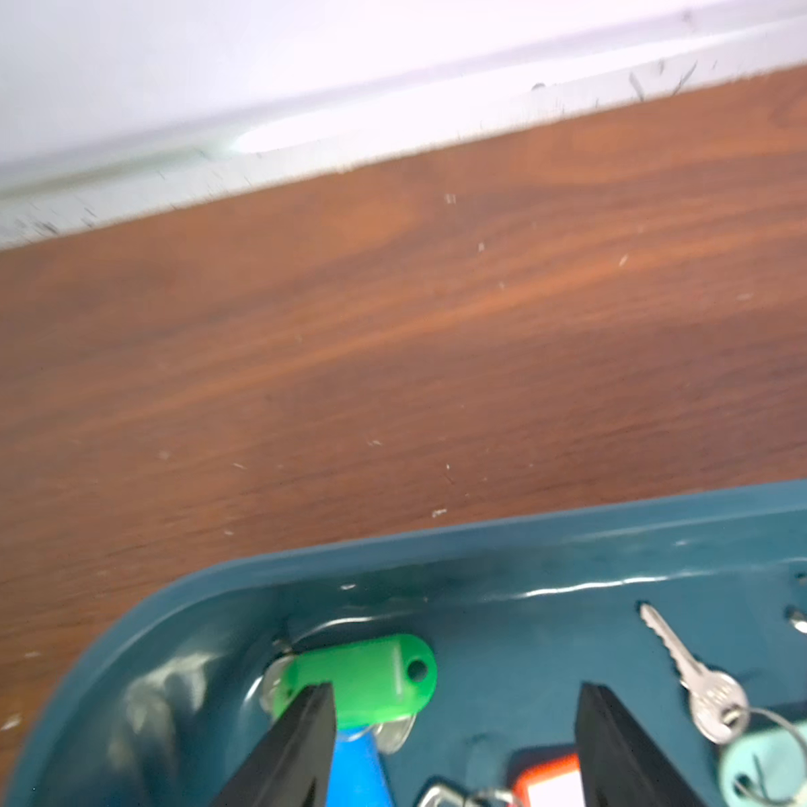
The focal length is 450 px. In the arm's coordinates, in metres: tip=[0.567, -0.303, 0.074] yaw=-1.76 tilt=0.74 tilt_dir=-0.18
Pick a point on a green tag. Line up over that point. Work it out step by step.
Green tag: at (366, 674)
Where the gripper would land: (446, 653)
Offset right in the image ≈ -0.024 m
Offset up in the image ≈ -0.005 m
Image right, in the arm's axes = (cos(yaw), sin(yaw)) = (cos(-1.76), sin(-1.76)) = (-0.188, -0.982)
Image up, in the arm's axes = (-sin(yaw), cos(yaw)) = (0.982, -0.188)
Move = offset right · image right + offset up · image up = -0.024 · (-0.188, -0.982) + (-0.005) · (0.982, -0.188) = (0.000, 0.025) m
Goal = tip + move = (0.567, -0.303) + (0.000, 0.025) = (0.567, -0.278) m
Length of the move = √(0.000² + 0.025²) = 0.025 m
Lined up before moving (within 0.02 m)? 0.025 ≥ 0.02, so no
